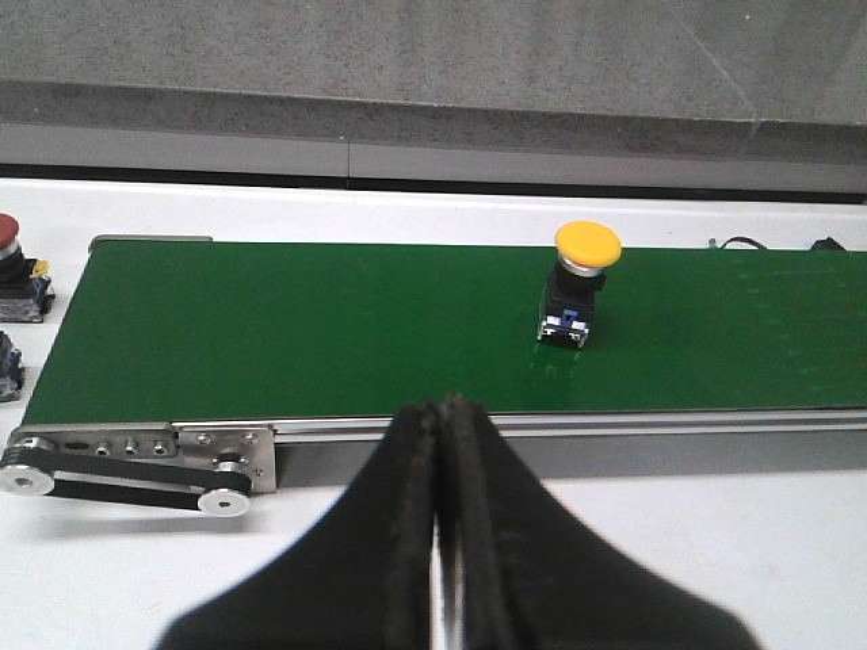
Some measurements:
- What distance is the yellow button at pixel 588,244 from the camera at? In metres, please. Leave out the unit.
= 0.387
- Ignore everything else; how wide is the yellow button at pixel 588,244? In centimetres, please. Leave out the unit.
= 3.7
